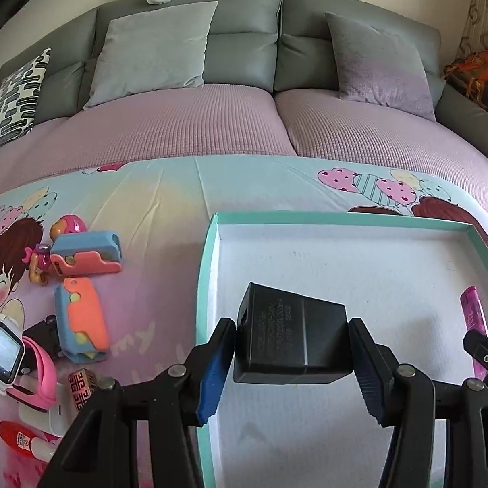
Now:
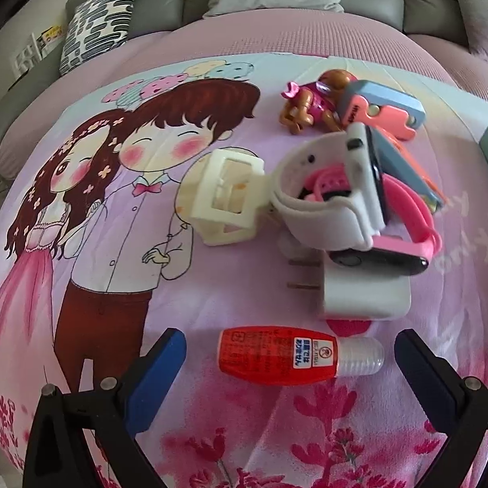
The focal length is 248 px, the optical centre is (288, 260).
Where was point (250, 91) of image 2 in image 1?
[38, 236]
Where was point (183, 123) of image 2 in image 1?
[2, 272]
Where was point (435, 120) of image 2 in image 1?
[169, 228]
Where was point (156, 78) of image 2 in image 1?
[9, 208]
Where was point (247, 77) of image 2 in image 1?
[44, 217]
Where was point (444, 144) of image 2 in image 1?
[158, 261]
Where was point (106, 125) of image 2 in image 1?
out of view
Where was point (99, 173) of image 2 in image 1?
out of view
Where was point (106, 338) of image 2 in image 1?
out of view
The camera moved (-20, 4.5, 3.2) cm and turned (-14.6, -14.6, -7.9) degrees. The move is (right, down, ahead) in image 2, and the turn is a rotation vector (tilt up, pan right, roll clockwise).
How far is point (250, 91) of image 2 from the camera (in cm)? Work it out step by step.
In image 1: (38, 236)
Lens distortion: too large to triangulate
Depth ≈ 19.8 cm
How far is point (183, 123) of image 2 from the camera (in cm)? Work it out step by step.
In image 1: (2, 272)
Lens distortion: too large to triangulate
Depth ≈ 18.0 cm
